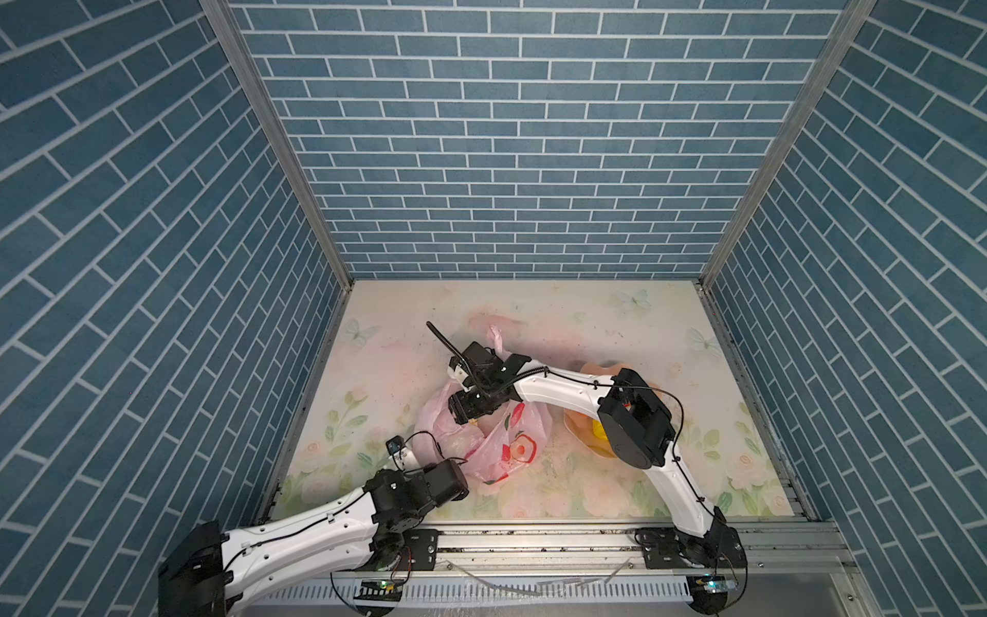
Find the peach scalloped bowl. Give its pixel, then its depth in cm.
(581, 426), 89.0 cm
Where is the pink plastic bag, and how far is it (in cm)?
(504, 443), 76.3 cm
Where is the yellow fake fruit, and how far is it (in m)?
(598, 424), 0.545 m
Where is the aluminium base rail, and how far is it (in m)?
(546, 565), 0.745 m
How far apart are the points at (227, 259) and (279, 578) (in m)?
0.578
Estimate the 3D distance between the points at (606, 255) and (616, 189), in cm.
23.2
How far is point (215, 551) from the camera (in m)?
0.461
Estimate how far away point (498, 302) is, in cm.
118.6
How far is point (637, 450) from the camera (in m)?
0.543
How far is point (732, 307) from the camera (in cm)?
115.4
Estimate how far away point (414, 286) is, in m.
1.234
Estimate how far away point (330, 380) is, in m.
1.001
